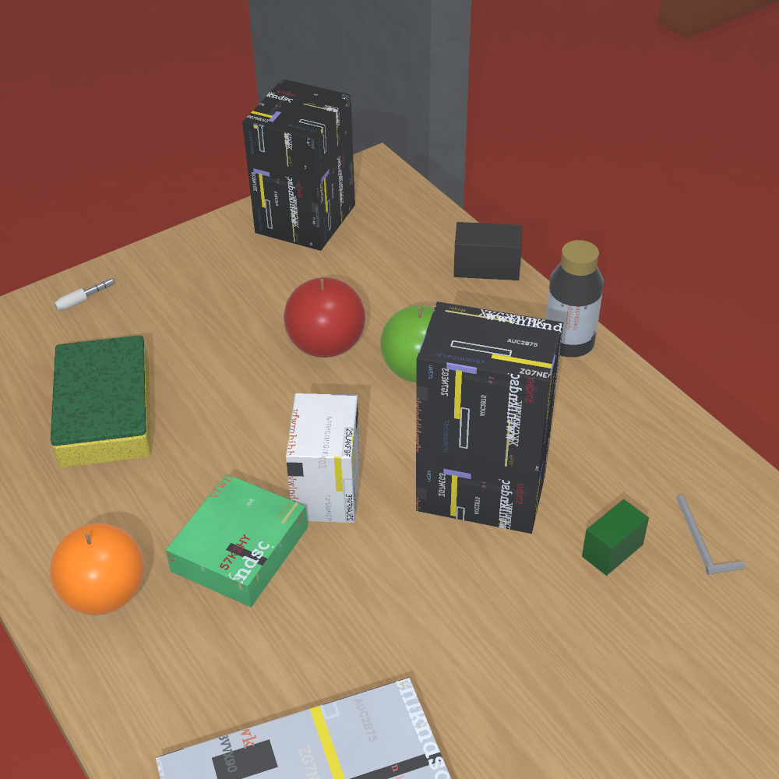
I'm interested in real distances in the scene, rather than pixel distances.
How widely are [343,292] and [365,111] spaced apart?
1.390m

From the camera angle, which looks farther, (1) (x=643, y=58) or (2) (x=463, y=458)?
(1) (x=643, y=58)

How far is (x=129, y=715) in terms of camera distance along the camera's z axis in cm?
82.2

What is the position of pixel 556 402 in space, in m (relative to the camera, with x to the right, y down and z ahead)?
(0.139, 0.011, 1.020)

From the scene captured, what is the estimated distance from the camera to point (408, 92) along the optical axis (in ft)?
7.149

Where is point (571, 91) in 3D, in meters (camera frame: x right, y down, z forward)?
(0.449, -0.736, 3.030)

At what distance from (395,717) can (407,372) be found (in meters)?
0.310

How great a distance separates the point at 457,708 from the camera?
822 millimetres

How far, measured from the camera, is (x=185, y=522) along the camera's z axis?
36.87 inches

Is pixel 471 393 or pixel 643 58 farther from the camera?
pixel 643 58

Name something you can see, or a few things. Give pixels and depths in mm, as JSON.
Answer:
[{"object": "box", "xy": [484, 414], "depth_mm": 846}]

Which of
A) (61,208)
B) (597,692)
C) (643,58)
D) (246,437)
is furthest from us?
(643,58)

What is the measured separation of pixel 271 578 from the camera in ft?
2.943

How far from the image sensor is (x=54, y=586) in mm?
853

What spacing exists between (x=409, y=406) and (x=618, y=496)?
0.189 m

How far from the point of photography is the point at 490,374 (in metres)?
0.817

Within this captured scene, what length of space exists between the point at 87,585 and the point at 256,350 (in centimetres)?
29.9

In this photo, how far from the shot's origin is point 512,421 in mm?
843
